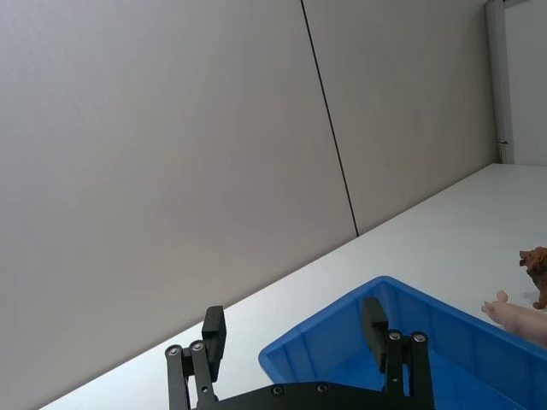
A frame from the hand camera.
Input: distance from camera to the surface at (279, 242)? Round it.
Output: 58 centimetres.
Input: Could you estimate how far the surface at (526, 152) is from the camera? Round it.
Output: 72 centimetres.
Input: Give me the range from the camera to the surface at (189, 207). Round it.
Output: 50 centimetres.
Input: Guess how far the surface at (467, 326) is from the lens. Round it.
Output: 30 centimetres.
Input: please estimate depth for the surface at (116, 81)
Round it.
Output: 44 centimetres.
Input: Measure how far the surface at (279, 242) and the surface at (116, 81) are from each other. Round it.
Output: 34 centimetres.
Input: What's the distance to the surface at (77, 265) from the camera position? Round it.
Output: 44 centimetres.
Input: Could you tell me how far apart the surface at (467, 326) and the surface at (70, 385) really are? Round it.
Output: 50 centimetres.
